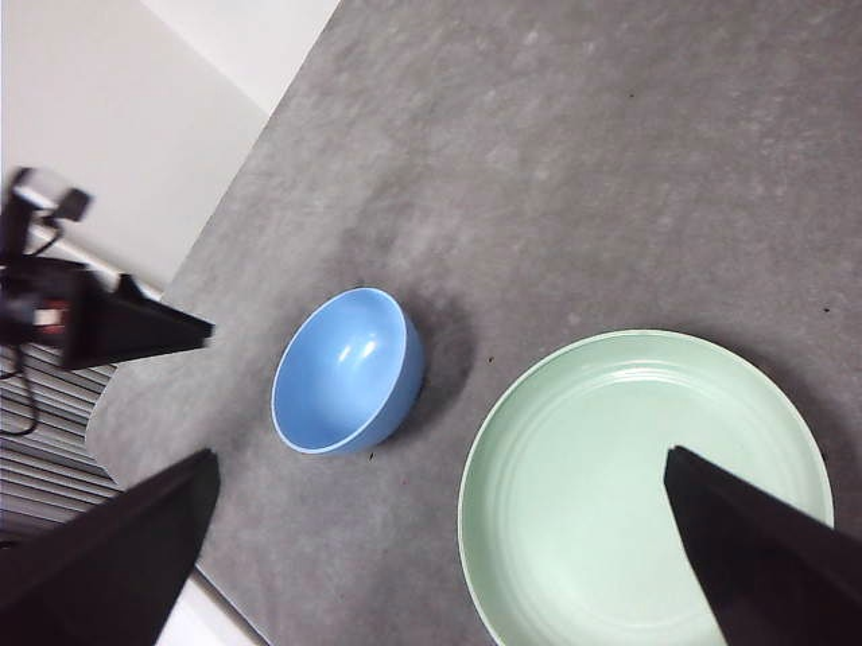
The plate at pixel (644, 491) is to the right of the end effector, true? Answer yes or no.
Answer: Yes.
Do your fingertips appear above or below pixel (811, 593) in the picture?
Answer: Above.
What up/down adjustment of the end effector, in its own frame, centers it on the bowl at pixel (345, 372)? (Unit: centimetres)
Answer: Down 15.4 cm.
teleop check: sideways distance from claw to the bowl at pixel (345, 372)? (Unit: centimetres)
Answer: Left 8.2 cm.
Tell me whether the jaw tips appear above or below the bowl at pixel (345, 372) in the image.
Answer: Below.
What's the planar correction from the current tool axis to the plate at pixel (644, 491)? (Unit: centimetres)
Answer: Right 11.2 cm; down 13.9 cm.
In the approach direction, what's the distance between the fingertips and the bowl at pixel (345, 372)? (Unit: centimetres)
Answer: About 36.0 cm.
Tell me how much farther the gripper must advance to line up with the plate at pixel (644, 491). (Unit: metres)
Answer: About 0.177 m.
